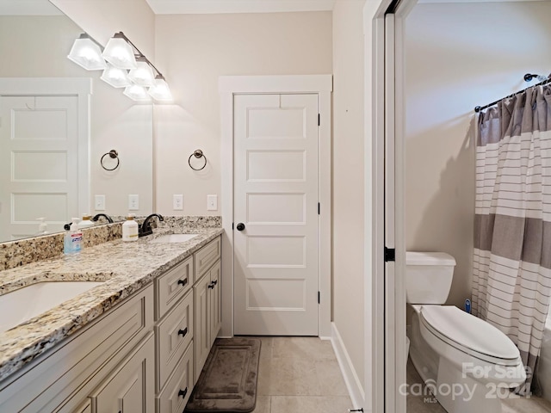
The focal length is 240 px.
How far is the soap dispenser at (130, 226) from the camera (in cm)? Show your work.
Opposite edges: (130, 214), (130, 241)
True span ≈ 17.5 cm
Span in the image = 241 - 214 = 27 px
Depth = focal length · true span / span in the image = 240 · 17.5 / 27 = 155.6 cm
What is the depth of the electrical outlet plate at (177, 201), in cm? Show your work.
Opposite edges: (178, 194), (178, 210)
True span ≈ 14.3 cm
Span in the image = 210 - 194 = 16 px
Depth = focal length · true span / span in the image = 240 · 14.3 / 16 = 214.5 cm
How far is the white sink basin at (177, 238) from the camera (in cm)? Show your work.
Opposite edges: (152, 239), (195, 237)
True span ≈ 32.9 cm
Span in the image = √((195 - 152)² + (239 - 237)²) = 43 px
Depth = focal length · true span / span in the image = 240 · 32.9 / 43 = 183.6 cm
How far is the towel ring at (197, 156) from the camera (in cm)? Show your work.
Opposite edges: (197, 149), (197, 171)
True span ≈ 19.3 cm
Span in the image = 171 - 149 = 22 px
Depth = focal length · true span / span in the image = 240 · 19.3 / 22 = 210.5 cm
